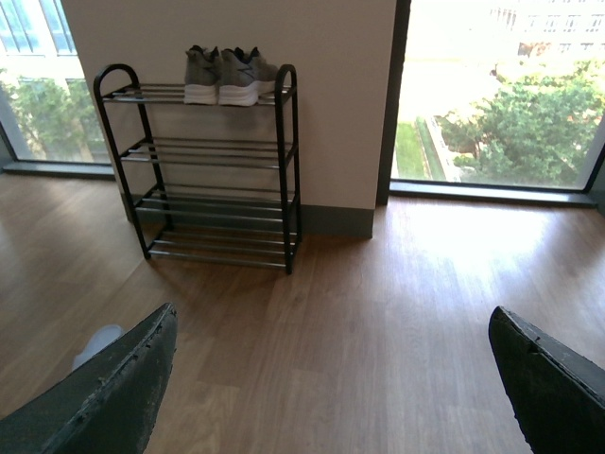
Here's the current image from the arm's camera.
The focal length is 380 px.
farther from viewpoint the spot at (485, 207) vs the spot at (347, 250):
the spot at (485, 207)
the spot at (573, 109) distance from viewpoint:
1.33 metres
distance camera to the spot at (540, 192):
1.48 metres
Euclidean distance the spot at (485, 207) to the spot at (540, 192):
0.24 metres
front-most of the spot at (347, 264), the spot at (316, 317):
the spot at (316, 317)
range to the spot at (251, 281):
1.13 metres
